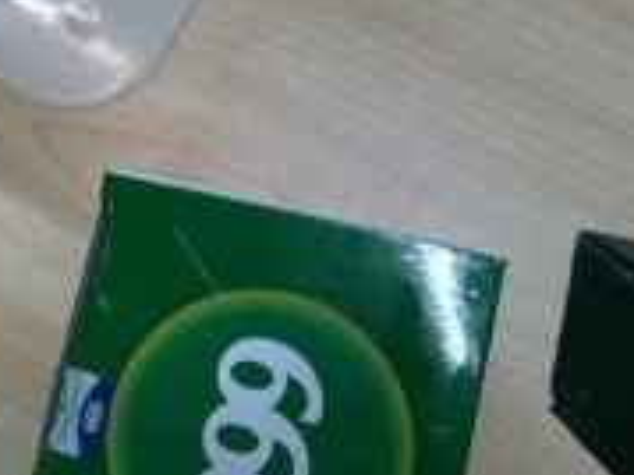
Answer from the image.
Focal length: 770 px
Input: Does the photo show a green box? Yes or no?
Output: yes
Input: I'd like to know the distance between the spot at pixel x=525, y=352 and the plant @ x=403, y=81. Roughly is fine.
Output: no plant in this image
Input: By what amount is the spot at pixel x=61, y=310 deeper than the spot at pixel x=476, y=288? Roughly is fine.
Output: ~7 cm
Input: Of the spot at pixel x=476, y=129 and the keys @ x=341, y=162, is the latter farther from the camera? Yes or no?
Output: not in frame
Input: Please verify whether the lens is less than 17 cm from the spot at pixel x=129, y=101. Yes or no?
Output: no
